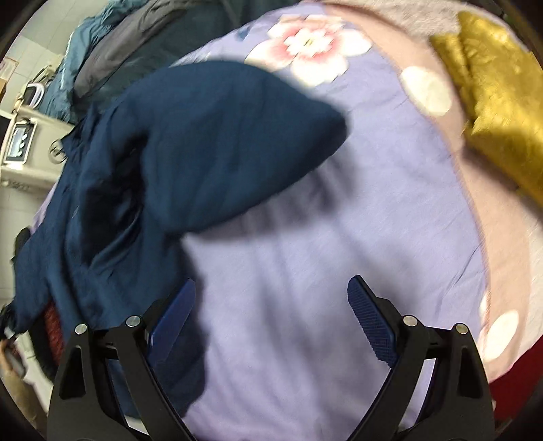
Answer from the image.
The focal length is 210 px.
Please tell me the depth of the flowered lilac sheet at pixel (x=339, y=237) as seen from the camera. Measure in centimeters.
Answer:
Roughly 17.2 centimeters.
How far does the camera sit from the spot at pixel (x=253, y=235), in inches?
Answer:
Roughly 7.7 inches.
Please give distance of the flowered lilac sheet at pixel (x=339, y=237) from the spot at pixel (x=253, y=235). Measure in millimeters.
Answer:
Roughly 78 millimeters.
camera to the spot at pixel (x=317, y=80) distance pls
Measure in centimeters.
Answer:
Roughly 18.3 centimeters.
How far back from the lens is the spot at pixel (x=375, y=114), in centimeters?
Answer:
Roughly 16.6 centimeters.
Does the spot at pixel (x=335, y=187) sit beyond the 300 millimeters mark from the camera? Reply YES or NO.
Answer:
NO.
